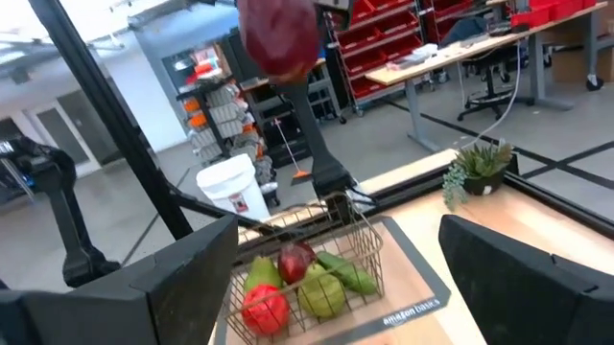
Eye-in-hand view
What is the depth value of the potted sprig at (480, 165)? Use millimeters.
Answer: I'd estimate 631 millimeters.
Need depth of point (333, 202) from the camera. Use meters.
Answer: Point (333, 202) sits about 0.737 meters away.
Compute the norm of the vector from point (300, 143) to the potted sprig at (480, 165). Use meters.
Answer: roughly 3.181 meters
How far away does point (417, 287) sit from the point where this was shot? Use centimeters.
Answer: Around 52.0 centimeters.
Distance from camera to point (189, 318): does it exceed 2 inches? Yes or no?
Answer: Yes
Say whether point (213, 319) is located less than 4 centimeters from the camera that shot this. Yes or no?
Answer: No
